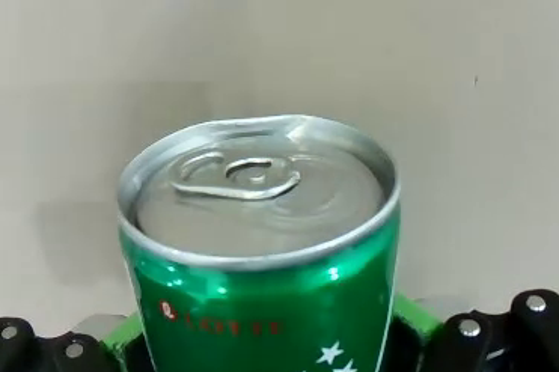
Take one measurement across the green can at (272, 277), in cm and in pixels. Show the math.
Real span ≈ 4.7 cm
Edge pixels: (131, 277), (394, 277)
Span in the image = 394 − 131 = 263 px
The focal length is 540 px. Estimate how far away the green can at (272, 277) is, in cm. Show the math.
Depth = focal length × real span / span in the image = 540 × 4.7 / 263 = 9.7 cm
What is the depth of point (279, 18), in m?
0.129
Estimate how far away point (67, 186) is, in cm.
14.3
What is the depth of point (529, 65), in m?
0.139
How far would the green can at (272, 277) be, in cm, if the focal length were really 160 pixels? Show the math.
Depth = focal length × real span / span in the image = 160 × 4.7 / 263 = 2.9 cm
